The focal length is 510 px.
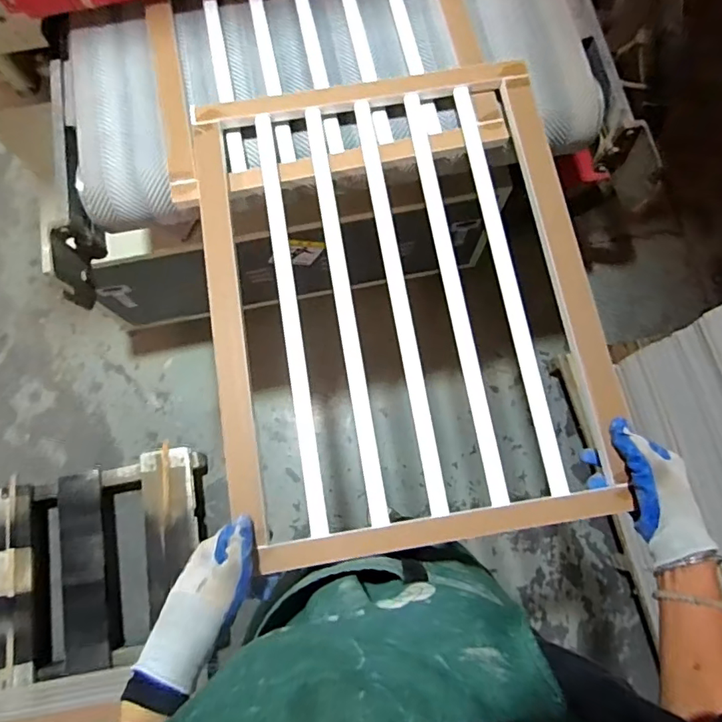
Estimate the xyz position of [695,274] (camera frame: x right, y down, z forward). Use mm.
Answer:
(1162, -299, 1769)

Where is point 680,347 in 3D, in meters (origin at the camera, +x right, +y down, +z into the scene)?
(0.616, -0.026, 0.980)

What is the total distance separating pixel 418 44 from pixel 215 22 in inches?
12.48

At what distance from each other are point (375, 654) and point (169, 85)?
2.488 feet

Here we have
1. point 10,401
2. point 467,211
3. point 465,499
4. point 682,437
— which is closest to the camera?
point 465,499

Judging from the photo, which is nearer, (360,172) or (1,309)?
(360,172)

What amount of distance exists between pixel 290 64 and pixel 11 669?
1.649 meters

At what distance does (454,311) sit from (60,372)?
1.514 m

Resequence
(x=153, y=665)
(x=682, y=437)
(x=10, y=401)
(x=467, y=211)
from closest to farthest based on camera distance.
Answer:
(x=153, y=665) < (x=467, y=211) < (x=682, y=437) < (x=10, y=401)

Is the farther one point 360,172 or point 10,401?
point 10,401

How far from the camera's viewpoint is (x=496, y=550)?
1467 mm

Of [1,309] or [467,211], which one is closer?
[467,211]

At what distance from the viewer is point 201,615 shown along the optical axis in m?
0.483

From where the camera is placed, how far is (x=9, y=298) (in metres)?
1.710

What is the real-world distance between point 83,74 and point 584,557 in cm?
162.2

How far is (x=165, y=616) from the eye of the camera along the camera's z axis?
0.494m

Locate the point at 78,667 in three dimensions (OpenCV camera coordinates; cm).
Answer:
(-76.2, 82.6, 136.3)

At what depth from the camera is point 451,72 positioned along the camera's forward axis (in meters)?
0.715

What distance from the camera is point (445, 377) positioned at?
2.037ft

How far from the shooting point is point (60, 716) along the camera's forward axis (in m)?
1.308

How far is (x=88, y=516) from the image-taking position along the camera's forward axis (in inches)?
55.96

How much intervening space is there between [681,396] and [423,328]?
27.00 inches

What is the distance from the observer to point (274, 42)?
775 mm
